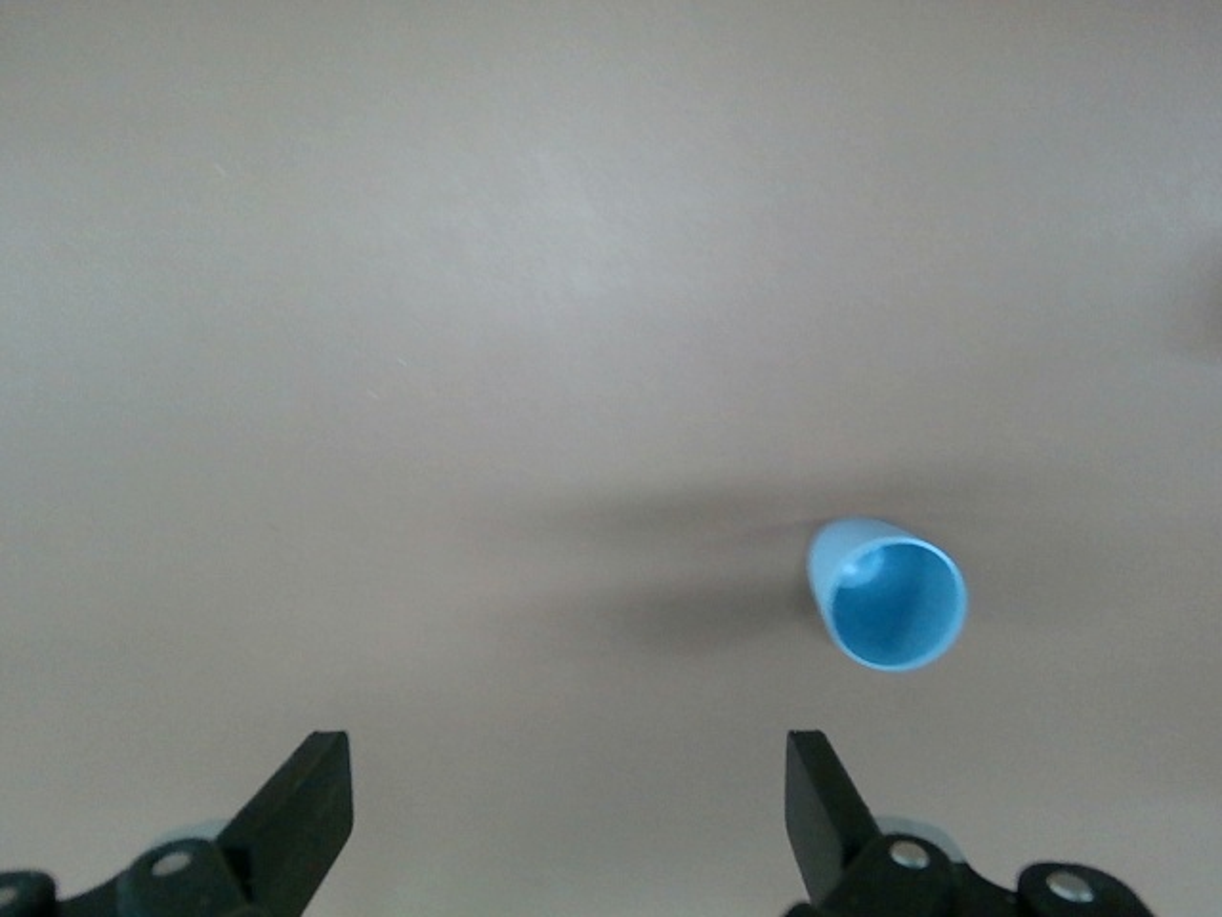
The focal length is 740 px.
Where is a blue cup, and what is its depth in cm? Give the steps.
Location: (888, 591)
Edge pixels: (808, 557), (955, 635)
Size in the image = √((955 - 808)² + (635 - 557)²) = 166 px
Real size ≈ 10.4 cm
Distance from the camera = focal length · real size / size in the image = 740 · 10.4 / 166 = 46.4 cm
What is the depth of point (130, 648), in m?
0.551
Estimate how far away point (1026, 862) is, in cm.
56.0
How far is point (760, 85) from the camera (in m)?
0.468
